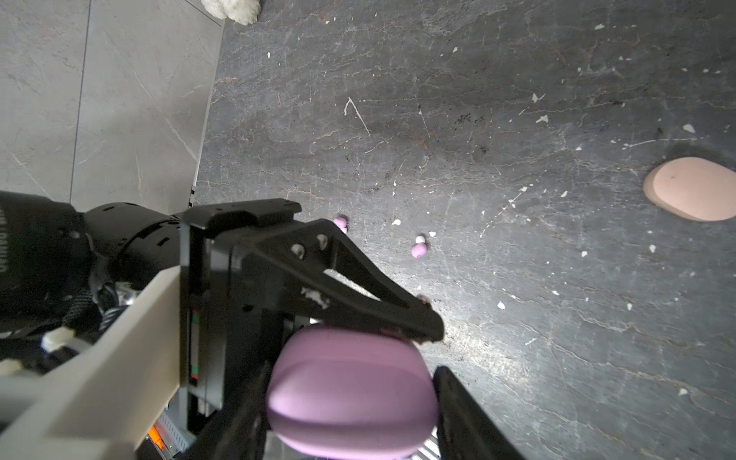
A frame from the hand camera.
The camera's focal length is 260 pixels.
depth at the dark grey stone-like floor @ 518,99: 29.4 cm
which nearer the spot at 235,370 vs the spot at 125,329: The spot at 125,329
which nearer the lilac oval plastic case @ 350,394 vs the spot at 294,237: The lilac oval plastic case @ 350,394
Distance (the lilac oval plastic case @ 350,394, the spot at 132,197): 70.0 cm
